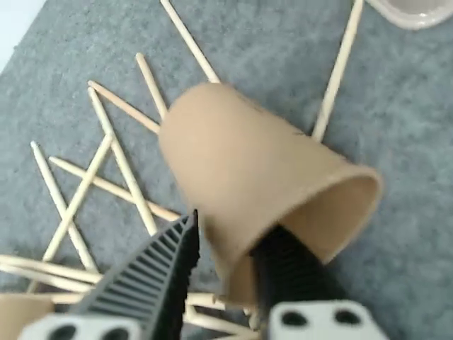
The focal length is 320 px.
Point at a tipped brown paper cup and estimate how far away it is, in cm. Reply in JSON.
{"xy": [248, 162], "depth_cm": 12.1}
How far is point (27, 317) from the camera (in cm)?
18.7
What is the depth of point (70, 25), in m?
0.304
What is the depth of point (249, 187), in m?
0.115
